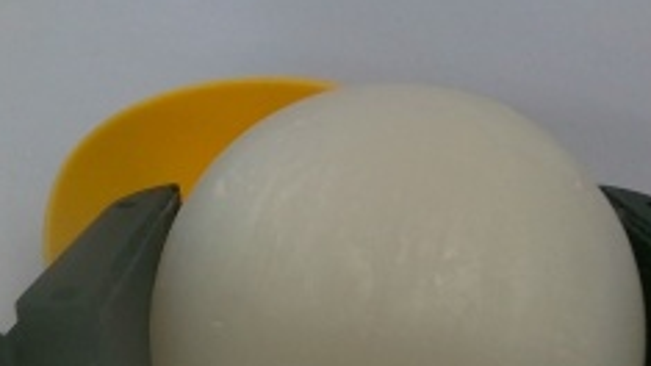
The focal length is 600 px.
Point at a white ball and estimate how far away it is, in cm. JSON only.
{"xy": [400, 345], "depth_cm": 6.4}
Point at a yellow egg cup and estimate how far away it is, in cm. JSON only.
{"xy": [153, 145], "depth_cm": 12.0}
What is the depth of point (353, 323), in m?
0.06
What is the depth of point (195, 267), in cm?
7.2
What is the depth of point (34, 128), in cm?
18.3
